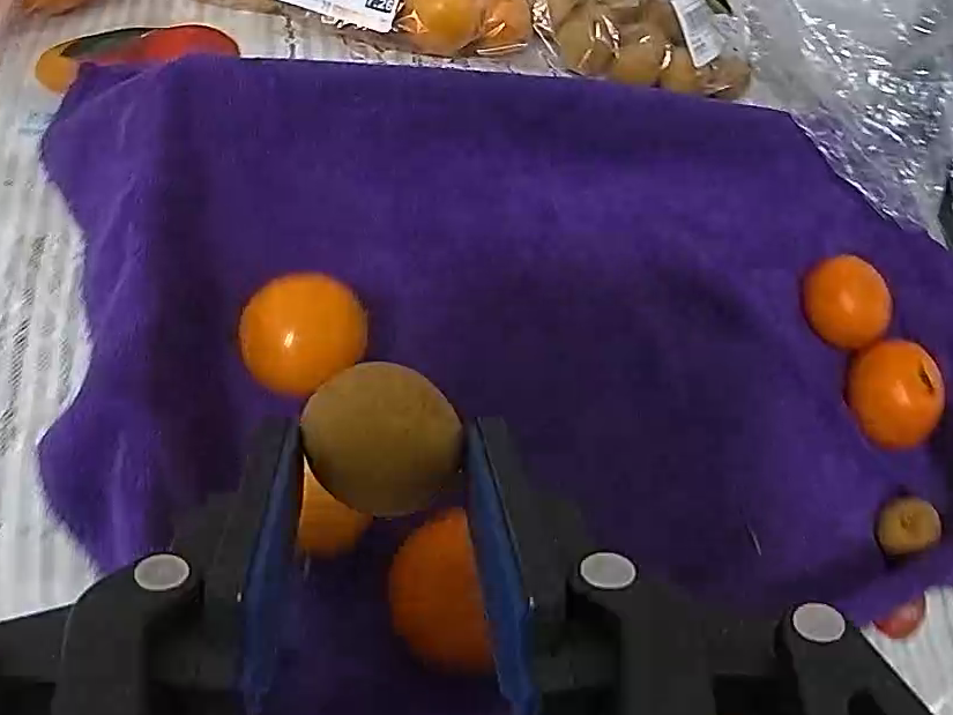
Query: Is the width of the round brown-green fruit at (381, 439) above 5 cm? True or false?
Result: false
Query: Which object lies further away from the lens, the round brown-green fruit at (381, 439) or the small brown fruit at (909, 526)?
Result: The farther one is the small brown fruit.
Query: Tell me the distance between the round brown-green fruit at (381, 439) and the purple towel at (566, 208). Measure in centimeters.
Result: Roughly 17 cm in a straight line.
